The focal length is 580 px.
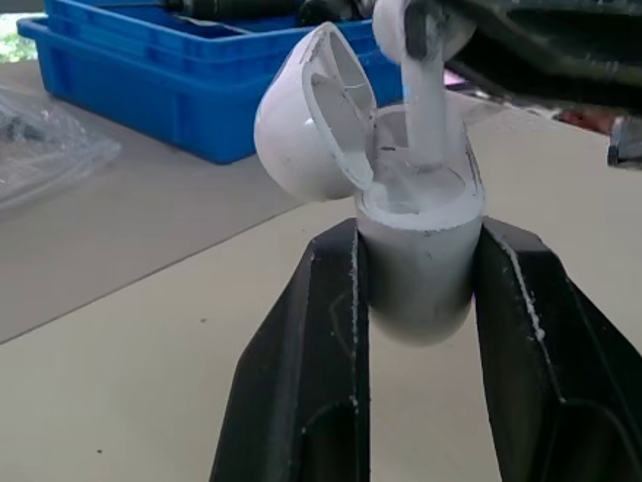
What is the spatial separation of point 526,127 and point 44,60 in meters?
0.428

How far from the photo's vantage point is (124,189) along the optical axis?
35.7 centimetres

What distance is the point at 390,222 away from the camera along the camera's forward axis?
7.8 cm

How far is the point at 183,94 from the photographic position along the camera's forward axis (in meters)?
0.382

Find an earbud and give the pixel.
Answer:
(419, 105)

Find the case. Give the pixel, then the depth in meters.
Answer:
[413,276], 0.082 meters

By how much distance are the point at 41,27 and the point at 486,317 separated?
0.475m

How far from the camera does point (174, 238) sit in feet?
1.031

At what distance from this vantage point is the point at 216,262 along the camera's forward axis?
29.8cm

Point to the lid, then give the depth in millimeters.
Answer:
(318, 114), 74 millimeters

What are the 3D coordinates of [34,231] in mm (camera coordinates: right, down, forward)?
(-147, -5, 309)

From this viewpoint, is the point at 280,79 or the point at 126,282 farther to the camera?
the point at 126,282

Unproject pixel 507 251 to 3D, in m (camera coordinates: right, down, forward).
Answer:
(0.025, 0.001, 0.076)

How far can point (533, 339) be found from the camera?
0.063 metres

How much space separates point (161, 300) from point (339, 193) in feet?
0.670

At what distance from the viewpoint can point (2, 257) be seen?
0.286 meters

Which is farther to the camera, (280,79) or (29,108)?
(29,108)

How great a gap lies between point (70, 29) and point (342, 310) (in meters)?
0.448

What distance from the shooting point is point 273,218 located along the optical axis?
0.343 meters
